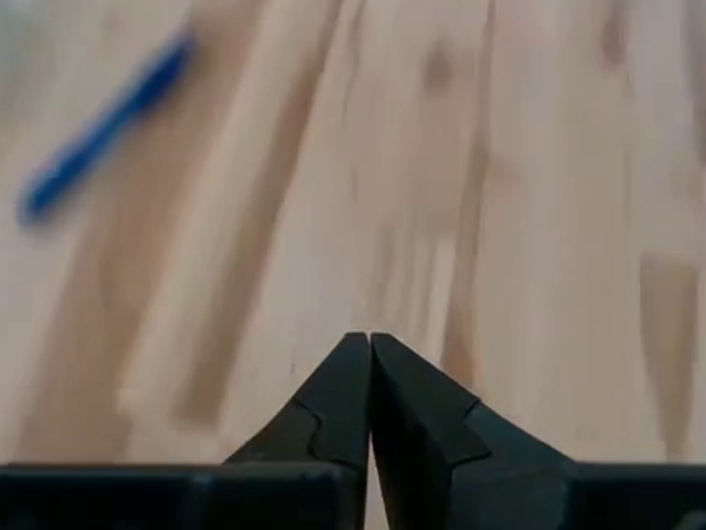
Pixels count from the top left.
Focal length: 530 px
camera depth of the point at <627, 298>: 11.0 inches
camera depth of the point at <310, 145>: 11.6 inches
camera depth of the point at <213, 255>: 10.3 inches
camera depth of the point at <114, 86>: 11.6 inches
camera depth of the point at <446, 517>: 2.4 inches
